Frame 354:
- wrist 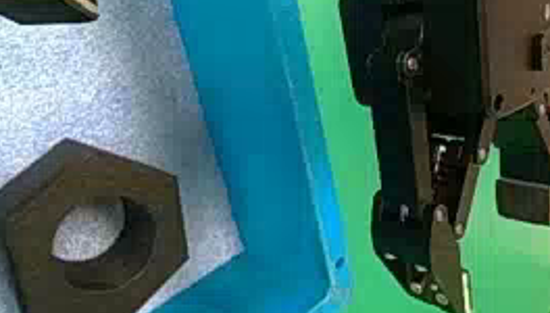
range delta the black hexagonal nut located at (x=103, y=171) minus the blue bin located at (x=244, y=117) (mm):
-57
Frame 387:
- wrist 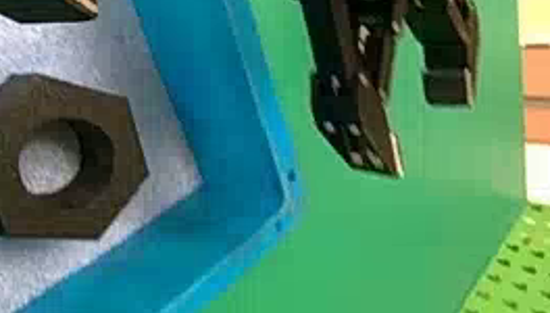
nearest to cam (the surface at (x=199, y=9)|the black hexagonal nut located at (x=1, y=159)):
black hexagonal nut located at (x=1, y=159)
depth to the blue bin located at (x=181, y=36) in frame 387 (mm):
308
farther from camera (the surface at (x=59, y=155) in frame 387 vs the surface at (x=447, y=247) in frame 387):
surface at (x=447, y=247) in frame 387
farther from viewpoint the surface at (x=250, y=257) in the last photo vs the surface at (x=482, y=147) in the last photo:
surface at (x=482, y=147) in the last photo
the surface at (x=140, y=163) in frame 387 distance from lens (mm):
283
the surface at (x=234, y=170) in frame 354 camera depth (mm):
320
